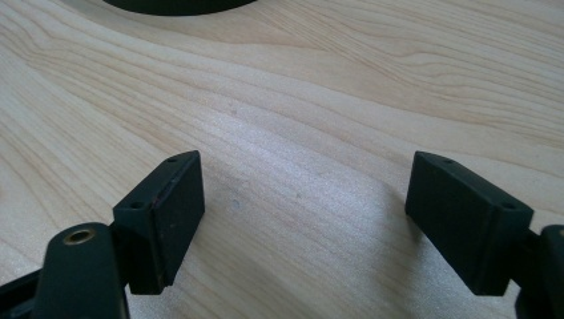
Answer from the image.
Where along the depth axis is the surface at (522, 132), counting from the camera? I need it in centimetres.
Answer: around 11.5 cm
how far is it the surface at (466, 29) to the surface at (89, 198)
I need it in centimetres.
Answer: around 18.5 cm
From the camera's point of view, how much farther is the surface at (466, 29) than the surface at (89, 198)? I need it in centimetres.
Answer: around 4.1 cm
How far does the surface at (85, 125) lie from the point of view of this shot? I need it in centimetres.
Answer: around 11.8 cm
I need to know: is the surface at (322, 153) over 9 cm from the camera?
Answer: yes
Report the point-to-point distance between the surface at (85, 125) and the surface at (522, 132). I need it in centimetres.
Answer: around 17.7 cm
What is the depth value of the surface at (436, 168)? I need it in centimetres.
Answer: around 7.8 cm
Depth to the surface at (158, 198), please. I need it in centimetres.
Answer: around 6.2 cm
